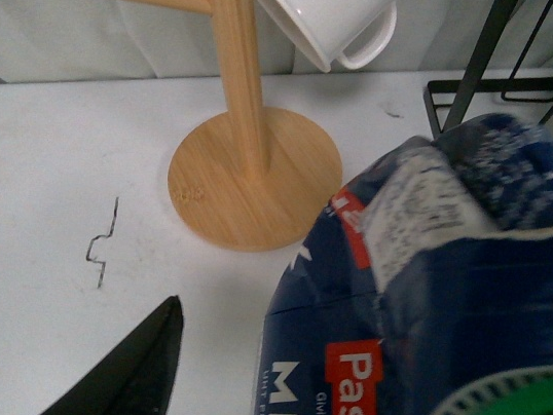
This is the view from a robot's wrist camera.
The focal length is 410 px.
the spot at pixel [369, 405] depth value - 9.4 centimeters.
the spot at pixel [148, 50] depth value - 32.8 centimeters.
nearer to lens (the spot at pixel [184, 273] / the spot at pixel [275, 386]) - The spot at pixel [275, 386].
